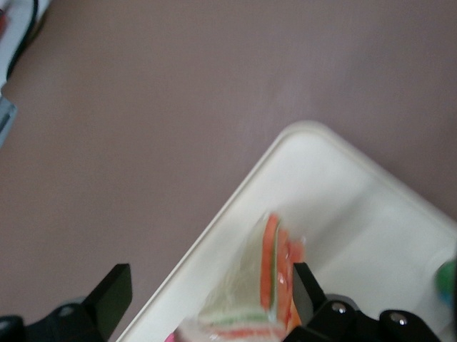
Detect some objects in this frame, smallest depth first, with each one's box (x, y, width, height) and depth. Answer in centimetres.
white plastic tray: [118, 123, 339, 219], 27.7 cm
plastic-wrapped sandwich: [166, 214, 138, 128], 27.8 cm

